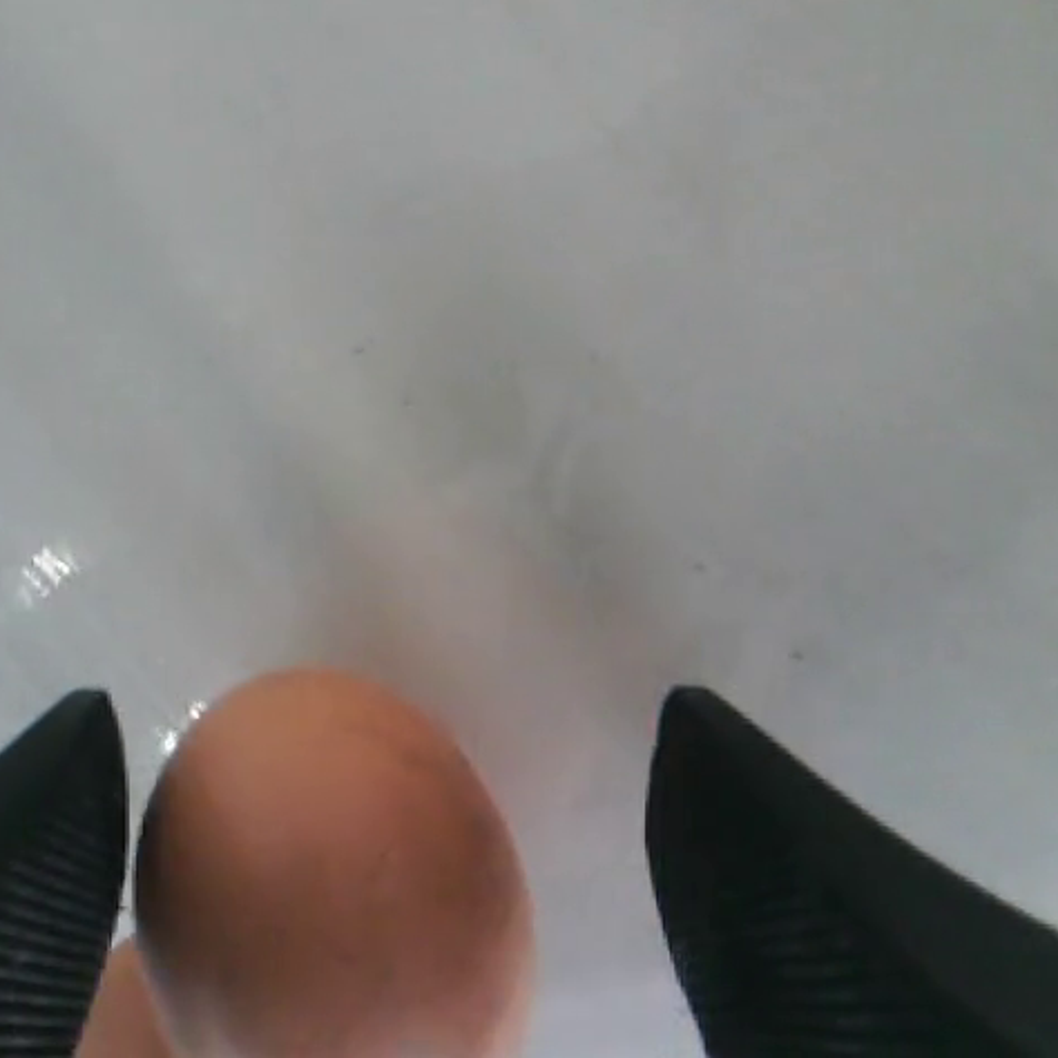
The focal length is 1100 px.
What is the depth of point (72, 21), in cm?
11.5
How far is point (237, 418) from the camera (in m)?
0.130
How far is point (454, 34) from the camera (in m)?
0.103
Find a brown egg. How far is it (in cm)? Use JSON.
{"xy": [335, 907], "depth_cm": 10.2}
